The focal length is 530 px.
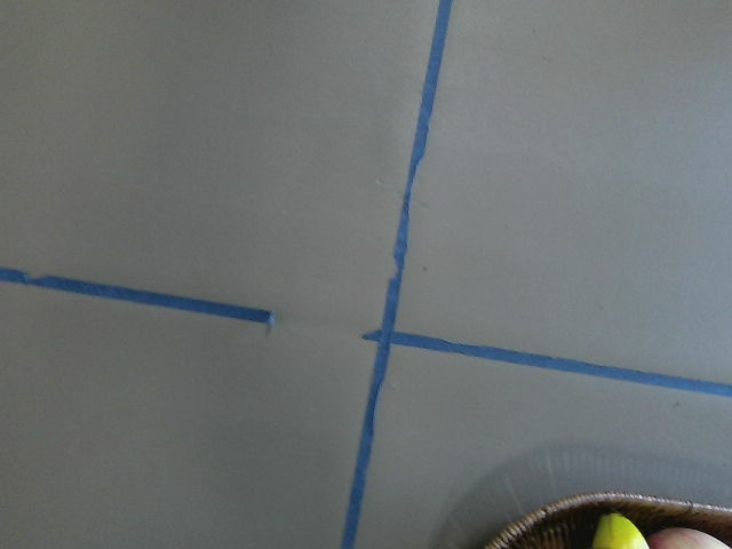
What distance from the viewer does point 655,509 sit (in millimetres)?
374

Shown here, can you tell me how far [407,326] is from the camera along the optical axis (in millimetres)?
409

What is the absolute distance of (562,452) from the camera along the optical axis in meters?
0.415

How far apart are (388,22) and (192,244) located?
0.761ft

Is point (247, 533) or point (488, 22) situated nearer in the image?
point (247, 533)

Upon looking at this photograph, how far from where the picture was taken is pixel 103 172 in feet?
1.298

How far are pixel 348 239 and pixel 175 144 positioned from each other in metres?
0.149

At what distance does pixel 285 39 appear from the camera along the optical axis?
412 mm

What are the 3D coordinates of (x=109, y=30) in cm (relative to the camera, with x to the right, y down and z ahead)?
(-19.6, -18.5, 40.1)

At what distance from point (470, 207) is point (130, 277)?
264 millimetres

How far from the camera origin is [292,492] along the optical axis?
396 millimetres

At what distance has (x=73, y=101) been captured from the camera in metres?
0.396

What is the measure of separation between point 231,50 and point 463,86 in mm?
184

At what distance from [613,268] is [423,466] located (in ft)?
0.714

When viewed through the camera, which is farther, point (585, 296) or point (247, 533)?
point (585, 296)

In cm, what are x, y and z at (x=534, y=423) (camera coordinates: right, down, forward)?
(13.1, 11.8, 41.4)

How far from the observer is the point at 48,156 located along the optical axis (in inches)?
15.46

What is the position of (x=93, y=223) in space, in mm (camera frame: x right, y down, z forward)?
(-204, -37, 393)

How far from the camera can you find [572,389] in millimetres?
418

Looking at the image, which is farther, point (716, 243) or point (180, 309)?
point (716, 243)

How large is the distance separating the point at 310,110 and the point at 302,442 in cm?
25.4
